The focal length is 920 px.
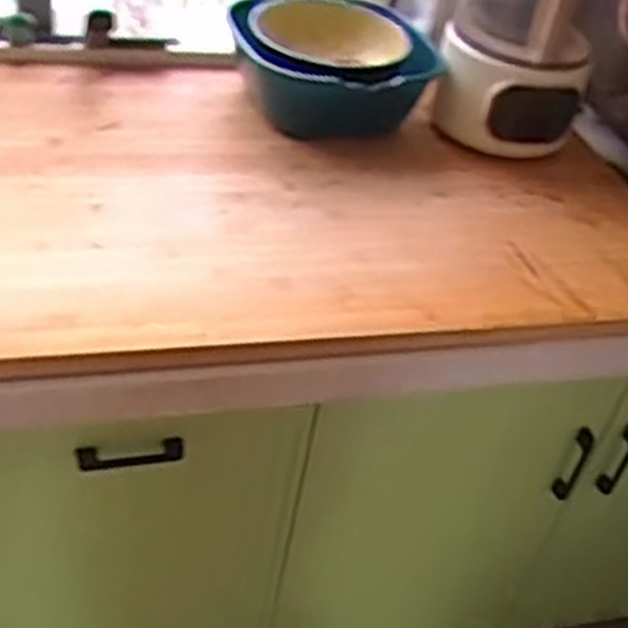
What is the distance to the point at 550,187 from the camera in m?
1.169

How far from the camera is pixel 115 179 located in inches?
40.15

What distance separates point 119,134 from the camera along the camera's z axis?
1091mm

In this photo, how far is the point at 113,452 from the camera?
904mm

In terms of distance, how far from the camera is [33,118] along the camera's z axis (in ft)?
3.523

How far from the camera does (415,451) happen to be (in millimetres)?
1061

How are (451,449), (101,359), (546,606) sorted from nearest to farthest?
(101,359)
(451,449)
(546,606)

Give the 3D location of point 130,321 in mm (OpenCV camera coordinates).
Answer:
(-171, 7, 849)

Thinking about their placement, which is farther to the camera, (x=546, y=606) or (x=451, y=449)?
(x=546, y=606)

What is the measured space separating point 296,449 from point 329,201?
28.6cm

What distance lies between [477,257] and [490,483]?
1.027ft

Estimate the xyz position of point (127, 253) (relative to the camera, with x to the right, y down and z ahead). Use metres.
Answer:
(-0.188, -0.061, 0.924)

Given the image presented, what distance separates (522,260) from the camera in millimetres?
1041

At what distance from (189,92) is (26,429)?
0.535 meters

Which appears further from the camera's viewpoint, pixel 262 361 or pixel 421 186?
pixel 421 186

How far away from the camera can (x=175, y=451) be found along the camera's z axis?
3.023 feet

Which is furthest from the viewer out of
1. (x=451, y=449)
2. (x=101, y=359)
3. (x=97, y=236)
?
(x=451, y=449)

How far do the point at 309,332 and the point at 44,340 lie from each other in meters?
0.249

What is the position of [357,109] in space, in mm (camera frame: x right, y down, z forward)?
(51, -244, 1121)

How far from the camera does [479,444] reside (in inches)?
42.55

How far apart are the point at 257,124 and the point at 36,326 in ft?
1.460

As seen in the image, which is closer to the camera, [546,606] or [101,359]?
[101,359]

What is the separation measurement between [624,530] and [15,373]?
938 mm
